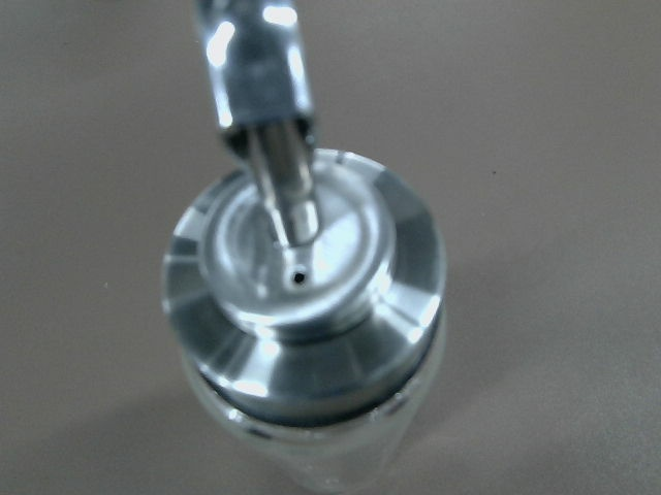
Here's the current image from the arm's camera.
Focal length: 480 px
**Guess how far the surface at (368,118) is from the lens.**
approximately 0.321 meters

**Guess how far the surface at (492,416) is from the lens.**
approximately 0.225 meters

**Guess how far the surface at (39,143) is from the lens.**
approximately 0.331 meters

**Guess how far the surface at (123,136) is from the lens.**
approximately 0.328 meters

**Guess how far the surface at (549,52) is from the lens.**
approximately 0.338 meters

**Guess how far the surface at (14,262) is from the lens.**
approximately 0.285 meters

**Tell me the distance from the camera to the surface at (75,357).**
approximately 0.254 meters

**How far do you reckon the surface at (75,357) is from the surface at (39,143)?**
approximately 0.166 meters

